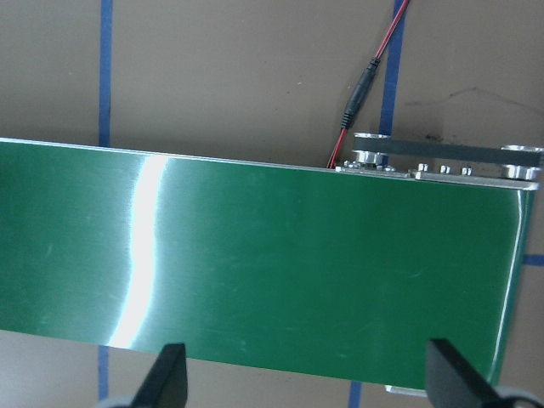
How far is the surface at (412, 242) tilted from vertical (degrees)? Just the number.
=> 90
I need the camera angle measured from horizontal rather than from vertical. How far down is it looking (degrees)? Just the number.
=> 79
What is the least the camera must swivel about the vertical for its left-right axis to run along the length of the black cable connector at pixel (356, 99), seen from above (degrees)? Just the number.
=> 65
